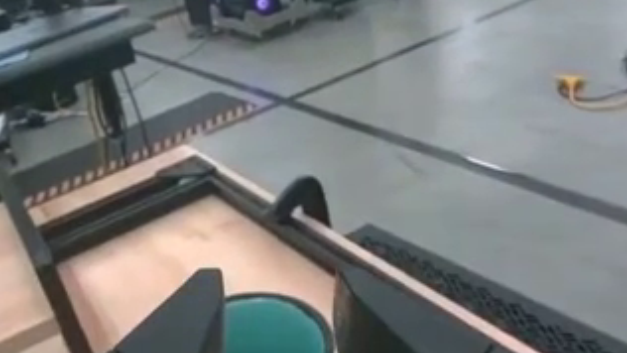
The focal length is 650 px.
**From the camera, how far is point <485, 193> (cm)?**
Depth: 232.5 cm.

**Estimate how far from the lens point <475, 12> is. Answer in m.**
About 4.151 m.

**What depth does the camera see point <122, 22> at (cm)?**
Approximately 110.3 cm.

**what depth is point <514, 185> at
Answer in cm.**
That's 233.3 cm.

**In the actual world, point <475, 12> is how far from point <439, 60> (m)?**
Looks like 0.785 m.

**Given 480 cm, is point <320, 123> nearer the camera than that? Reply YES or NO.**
YES.

